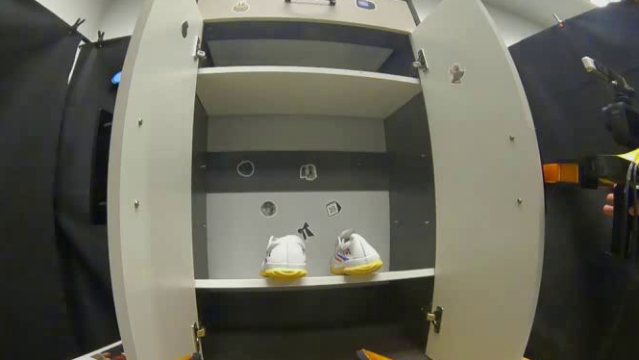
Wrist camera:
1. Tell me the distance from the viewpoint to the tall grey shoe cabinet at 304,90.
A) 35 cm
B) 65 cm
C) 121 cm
B
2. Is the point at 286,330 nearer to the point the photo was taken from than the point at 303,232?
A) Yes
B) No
A
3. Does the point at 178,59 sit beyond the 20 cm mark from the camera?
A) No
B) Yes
B
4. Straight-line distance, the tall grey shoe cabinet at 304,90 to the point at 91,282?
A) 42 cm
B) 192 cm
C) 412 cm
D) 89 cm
D
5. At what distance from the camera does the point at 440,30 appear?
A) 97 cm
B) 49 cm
B
